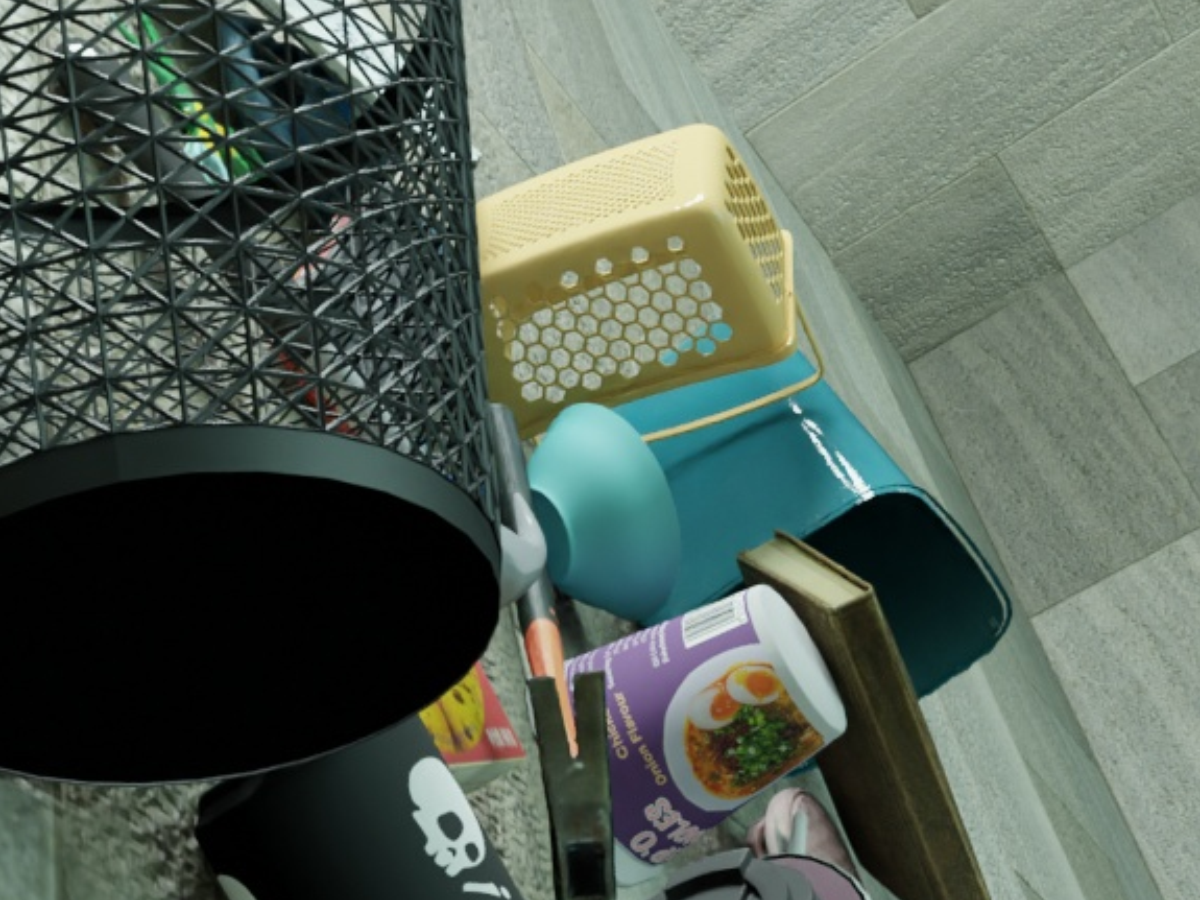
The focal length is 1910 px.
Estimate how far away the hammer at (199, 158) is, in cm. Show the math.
Edge pixels: (80, 42), (526, 595)
True size across the line of sight ≈ 29.7 cm
Apparent size = √((526 − 80)² + (595 − 42)²) = 710 px
Depth = focal length × true size ÷ apparent size = 1910 × 29.7 ÷ 710 = 79.9 cm
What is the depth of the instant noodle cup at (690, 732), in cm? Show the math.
Edge pixels: (611, 801), (844, 706)
True size across the line of sight ≈ 12.4 cm
Apparent size = √((844 − 611)² + (801 − 706)²) = 252 px
Depth = focal length × true size ÷ apparent size = 1910 × 12.4 ÷ 252 = 94.0 cm
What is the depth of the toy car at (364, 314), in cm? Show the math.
Edge pixels: (384, 182), (384, 444)
True size across the line of sight ≈ 12.8 cm
Apparent size = 444 − 182 = 262 px
Depth = focal length × true size ÷ apparent size = 1910 × 12.8 ÷ 262 = 93.3 cm
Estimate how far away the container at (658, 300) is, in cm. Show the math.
Edge pixels: (483, 325), (787, 231)
True size across the line of sight ≈ 18.4 cm
Apparent size = √((787 − 483)² + (325 − 231)²) = 318 px
Depth = focal length × true size ÷ apparent size = 1910 × 18.4 ÷ 318 = 110.5 cm
